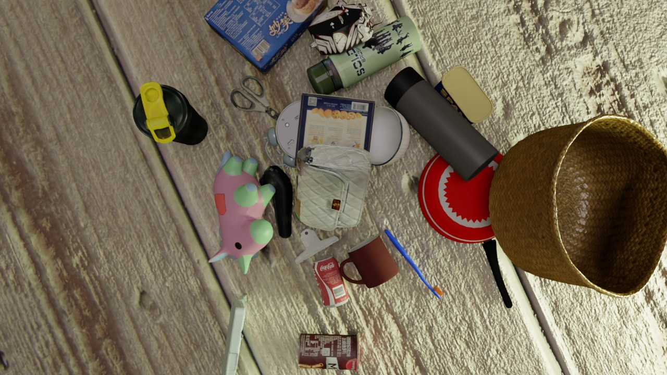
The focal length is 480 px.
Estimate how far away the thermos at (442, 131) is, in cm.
93.4
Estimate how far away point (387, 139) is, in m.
0.93
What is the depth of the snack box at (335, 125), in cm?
93.4
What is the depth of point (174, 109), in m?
0.84
